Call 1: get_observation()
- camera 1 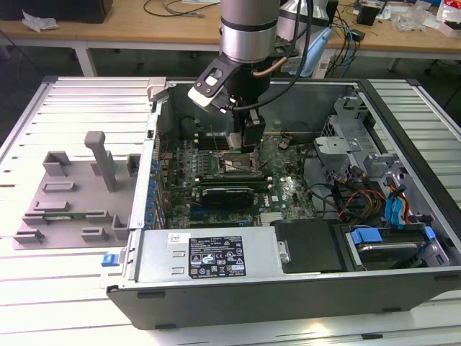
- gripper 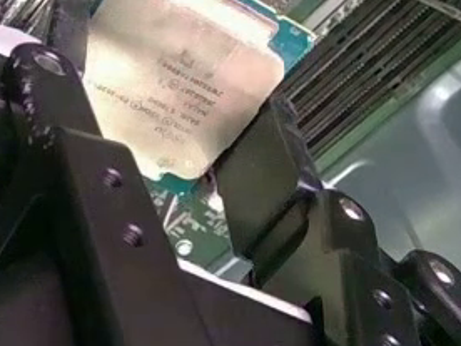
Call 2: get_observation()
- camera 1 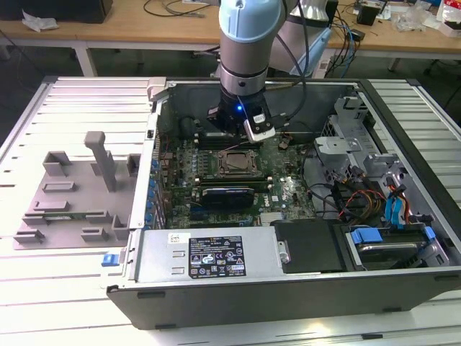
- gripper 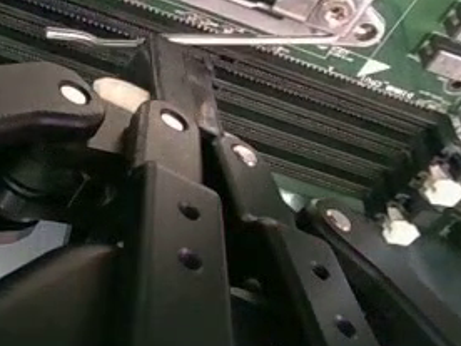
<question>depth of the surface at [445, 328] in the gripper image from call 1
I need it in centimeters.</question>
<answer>11.3 cm</answer>
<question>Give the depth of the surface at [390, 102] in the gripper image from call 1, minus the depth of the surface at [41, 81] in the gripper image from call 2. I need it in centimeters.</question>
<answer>17.1 cm</answer>
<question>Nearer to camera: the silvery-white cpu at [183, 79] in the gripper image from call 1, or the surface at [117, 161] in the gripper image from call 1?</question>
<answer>The surface at [117, 161] in the gripper image from call 1</answer>
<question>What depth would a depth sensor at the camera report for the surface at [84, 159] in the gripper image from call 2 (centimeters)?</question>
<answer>10.7 cm</answer>
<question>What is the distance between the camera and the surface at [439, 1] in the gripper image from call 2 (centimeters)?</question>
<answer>17.2 cm</answer>
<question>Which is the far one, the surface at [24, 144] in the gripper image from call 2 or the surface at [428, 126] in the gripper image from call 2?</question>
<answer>The surface at [428, 126] in the gripper image from call 2</answer>
